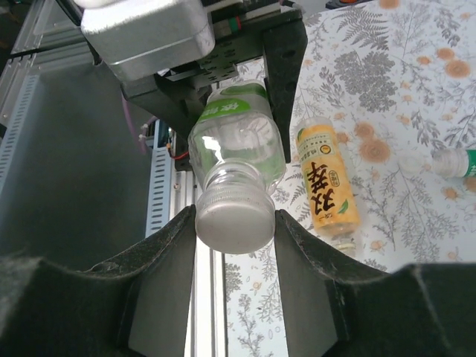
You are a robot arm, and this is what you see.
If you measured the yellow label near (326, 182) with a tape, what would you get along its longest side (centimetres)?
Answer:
Probably 16.2 cm.
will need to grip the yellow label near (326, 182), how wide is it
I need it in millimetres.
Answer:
It's about 59 mm across.
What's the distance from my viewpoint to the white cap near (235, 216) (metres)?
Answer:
Roughly 0.132 m.
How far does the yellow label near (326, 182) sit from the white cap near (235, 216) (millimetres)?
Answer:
Approximately 292 mm.
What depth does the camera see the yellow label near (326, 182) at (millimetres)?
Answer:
About 398 mm from the camera.
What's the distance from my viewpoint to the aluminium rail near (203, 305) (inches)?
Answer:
Estimated at 16.5 in.
